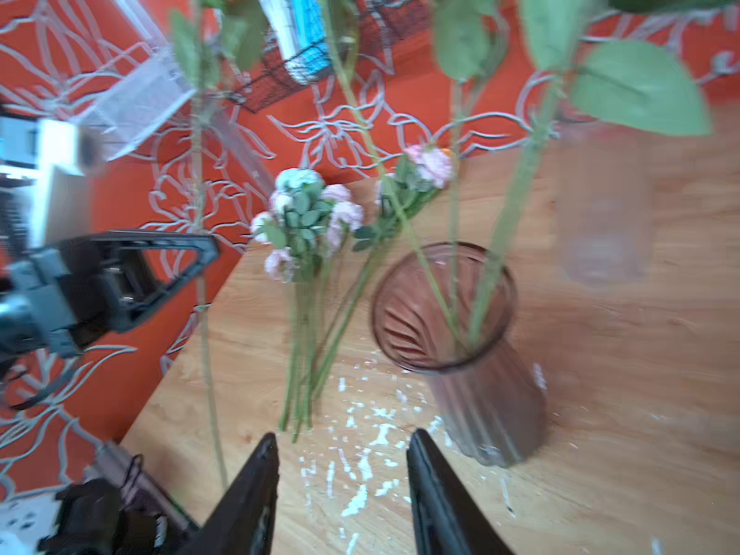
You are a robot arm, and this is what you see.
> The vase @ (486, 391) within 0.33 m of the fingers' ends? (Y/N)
Y
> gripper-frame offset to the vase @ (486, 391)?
right 0.110 m / down 0.098 m / forward 0.109 m
